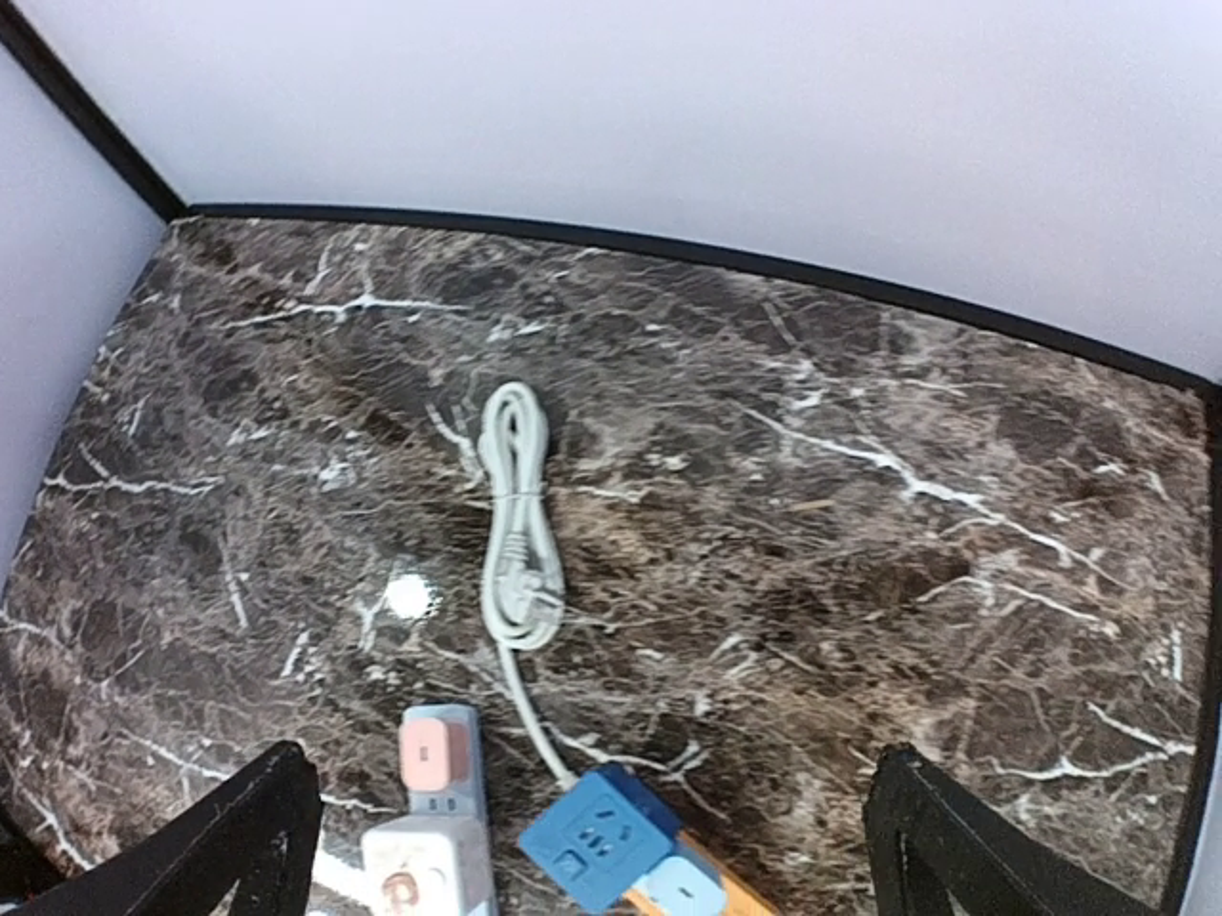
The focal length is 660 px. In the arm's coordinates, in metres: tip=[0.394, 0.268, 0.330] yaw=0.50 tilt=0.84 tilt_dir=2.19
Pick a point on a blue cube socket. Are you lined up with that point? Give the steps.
Blue cube socket: pixel (604, 834)
Where the gripper would land if lowered vertically: (665, 731)
Error right in the picture ≈ -0.028 m
Error up in the picture ≈ -0.051 m
Picture right, in the arm's axes = (cos(yaw), sin(yaw)) = (cos(0.50), sin(0.50)) = (0.878, 0.479)
Picture up, in the arm's axes = (-sin(yaw), cos(yaw)) = (-0.479, 0.878)
Move = error right · picture right + error up · picture up = -0.028 · (0.878, 0.479) + (-0.051) · (-0.479, 0.878) = (0.000, -0.058) m
New position = tip + move = (0.394, 0.268) + (0.000, -0.058) = (0.394, 0.210) m
Length of the move = √(0.000² + (-0.058)²) = 0.058 m
Lined up (within 0.02 m)? 0.058 ≥ 0.02, so no
